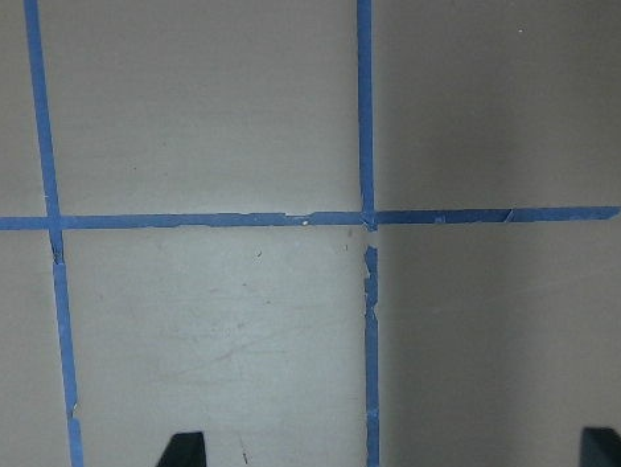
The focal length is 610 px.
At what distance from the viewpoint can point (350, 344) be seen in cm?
47.7

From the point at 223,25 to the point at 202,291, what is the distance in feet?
0.651

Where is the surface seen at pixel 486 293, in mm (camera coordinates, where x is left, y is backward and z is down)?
(-134, -461, 45)

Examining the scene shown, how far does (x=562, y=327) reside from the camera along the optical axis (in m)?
0.461

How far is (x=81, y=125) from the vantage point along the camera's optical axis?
1.517ft

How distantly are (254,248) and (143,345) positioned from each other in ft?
0.393

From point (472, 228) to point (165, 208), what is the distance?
231 mm

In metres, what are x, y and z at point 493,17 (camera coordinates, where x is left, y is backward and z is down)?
(-0.129, -0.424, -0.152)

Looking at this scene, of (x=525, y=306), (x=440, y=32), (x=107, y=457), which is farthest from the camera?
(x=107, y=457)

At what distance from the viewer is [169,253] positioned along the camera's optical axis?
0.475 m

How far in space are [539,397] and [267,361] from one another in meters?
0.215

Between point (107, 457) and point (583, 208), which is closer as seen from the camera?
point (583, 208)

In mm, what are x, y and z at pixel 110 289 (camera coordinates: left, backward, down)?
(155, -485, 43)

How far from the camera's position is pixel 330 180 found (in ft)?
1.492

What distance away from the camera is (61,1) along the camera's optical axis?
447 millimetres

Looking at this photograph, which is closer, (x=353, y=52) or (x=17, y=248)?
(x=353, y=52)

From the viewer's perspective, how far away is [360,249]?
1.518ft

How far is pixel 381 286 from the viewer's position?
0.467 meters

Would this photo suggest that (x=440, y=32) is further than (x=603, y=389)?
No

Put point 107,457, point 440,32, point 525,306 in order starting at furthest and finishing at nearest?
point 107,457
point 525,306
point 440,32

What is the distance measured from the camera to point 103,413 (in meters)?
0.505

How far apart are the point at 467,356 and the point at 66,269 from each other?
1.041ft

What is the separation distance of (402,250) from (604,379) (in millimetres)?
187
